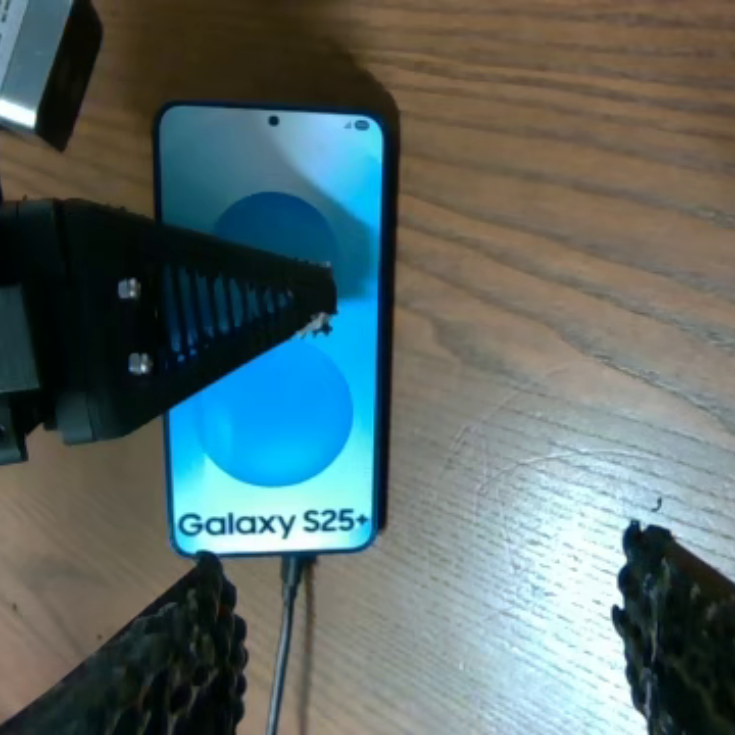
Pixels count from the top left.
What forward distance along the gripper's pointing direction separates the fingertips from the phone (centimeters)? About 14.8 cm
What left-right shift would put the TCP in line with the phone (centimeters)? 4.4 cm left
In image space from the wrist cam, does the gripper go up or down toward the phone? Up
